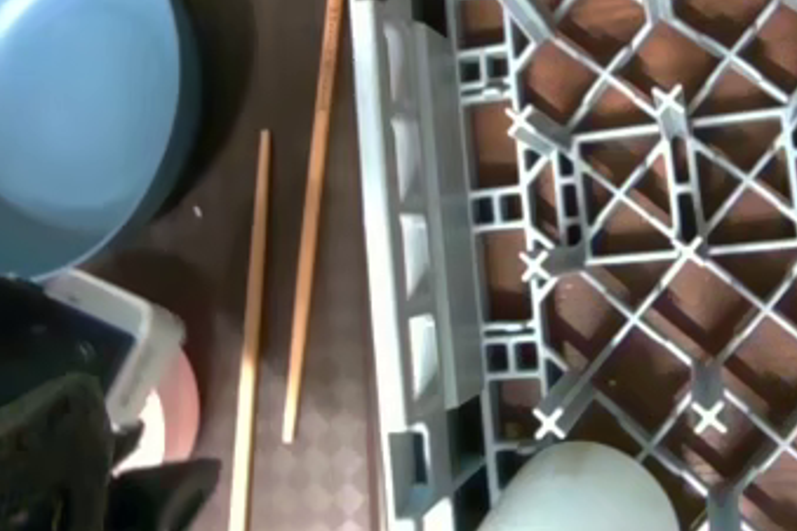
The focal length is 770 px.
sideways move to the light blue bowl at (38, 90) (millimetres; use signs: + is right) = -259
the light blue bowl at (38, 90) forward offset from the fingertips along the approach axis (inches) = 14
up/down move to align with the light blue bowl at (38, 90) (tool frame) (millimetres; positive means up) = -80
